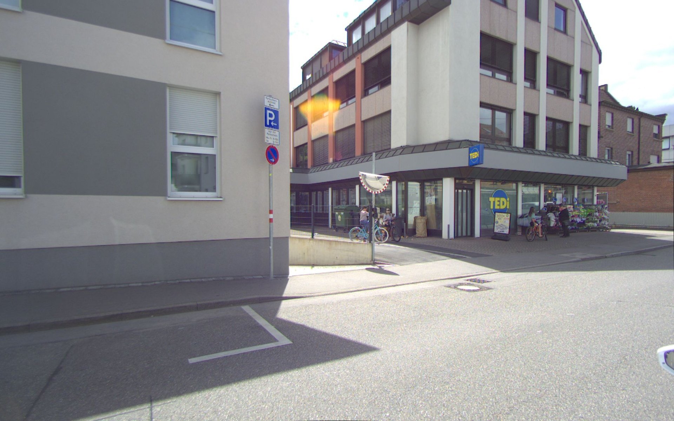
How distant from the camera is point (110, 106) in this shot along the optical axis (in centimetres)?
631

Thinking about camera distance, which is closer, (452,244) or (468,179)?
(452,244)

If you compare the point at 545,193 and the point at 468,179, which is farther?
the point at 545,193

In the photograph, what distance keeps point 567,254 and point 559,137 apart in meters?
11.4

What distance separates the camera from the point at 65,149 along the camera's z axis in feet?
19.5

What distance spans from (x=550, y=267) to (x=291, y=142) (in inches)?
861

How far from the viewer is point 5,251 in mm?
5591

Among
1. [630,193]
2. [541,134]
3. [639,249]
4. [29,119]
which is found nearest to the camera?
[29,119]

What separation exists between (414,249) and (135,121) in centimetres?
841

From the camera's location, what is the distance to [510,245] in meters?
13.1

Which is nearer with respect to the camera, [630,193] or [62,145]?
[62,145]

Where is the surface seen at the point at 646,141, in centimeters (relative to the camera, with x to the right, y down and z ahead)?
(3033, -682, 3421)

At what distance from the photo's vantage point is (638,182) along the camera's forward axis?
85.6 ft

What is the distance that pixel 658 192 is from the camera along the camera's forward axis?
988 inches

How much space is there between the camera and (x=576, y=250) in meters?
12.2

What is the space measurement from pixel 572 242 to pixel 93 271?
15932mm

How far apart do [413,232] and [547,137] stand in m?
11.4

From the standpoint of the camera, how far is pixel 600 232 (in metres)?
17.7

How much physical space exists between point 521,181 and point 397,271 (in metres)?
12.4

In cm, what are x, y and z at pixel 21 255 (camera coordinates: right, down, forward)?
(-524, 67, 569)

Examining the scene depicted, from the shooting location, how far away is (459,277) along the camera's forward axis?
799 cm

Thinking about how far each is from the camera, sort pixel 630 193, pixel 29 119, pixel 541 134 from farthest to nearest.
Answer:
pixel 630 193 > pixel 541 134 > pixel 29 119

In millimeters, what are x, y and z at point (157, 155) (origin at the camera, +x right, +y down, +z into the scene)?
(-3503, -1061, 6647)
